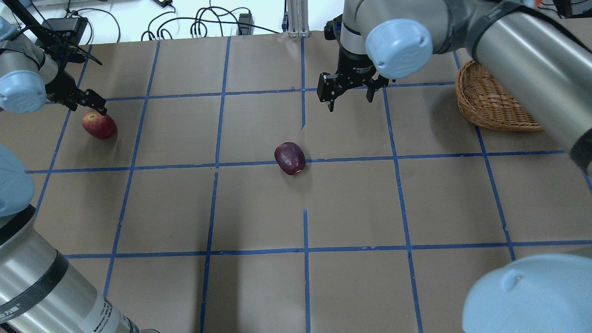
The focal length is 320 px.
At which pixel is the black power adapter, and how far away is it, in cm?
(70, 31), 122.6 cm
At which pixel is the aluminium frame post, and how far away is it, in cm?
(297, 10), 97.3 cm
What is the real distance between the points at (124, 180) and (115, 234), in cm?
15.0
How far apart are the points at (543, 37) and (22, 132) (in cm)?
127.7
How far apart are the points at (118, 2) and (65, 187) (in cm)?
83.3
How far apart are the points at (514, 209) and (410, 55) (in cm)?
60.3
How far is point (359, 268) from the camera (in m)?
0.763
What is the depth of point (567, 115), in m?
0.309
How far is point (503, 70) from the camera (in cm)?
37.5
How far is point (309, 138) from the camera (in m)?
0.909
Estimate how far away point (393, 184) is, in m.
0.841
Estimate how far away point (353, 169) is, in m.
0.866
